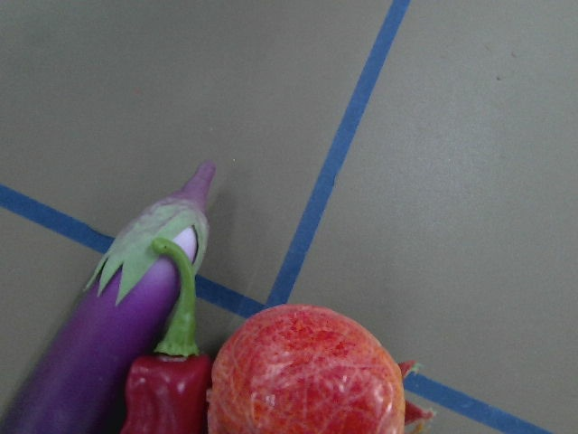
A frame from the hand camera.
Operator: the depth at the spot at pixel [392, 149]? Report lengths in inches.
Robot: 9.4 inches
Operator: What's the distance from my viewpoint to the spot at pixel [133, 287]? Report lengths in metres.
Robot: 0.172 metres
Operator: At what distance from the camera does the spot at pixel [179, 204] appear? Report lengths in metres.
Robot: 0.188 metres
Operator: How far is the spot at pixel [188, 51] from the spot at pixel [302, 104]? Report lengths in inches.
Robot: 2.8 inches
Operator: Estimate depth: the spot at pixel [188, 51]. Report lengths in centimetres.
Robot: 23.8 centimetres
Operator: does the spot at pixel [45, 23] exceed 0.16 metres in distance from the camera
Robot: yep
